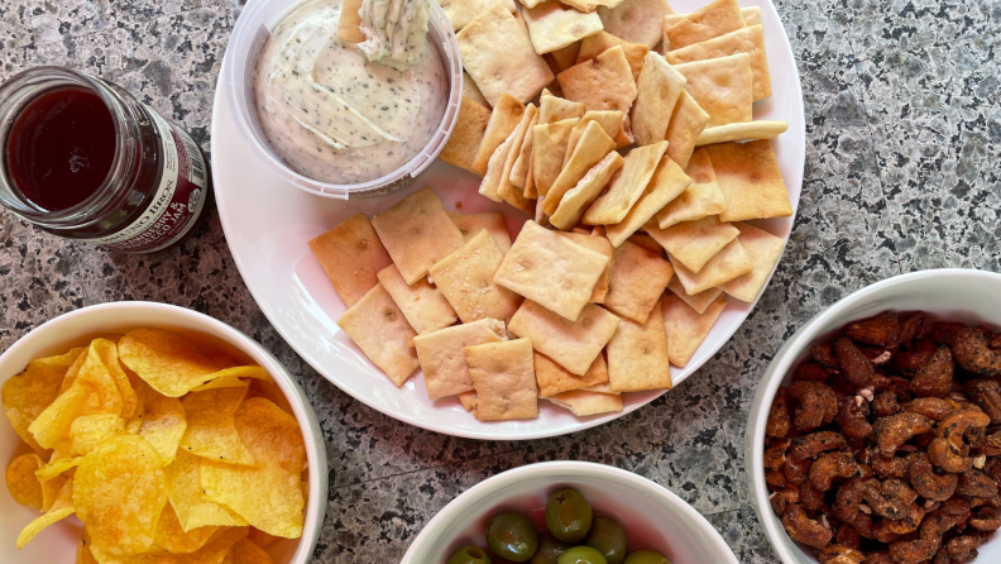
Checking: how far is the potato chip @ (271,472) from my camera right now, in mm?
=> 405
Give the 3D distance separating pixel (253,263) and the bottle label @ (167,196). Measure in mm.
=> 49
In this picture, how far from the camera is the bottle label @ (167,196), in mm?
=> 395
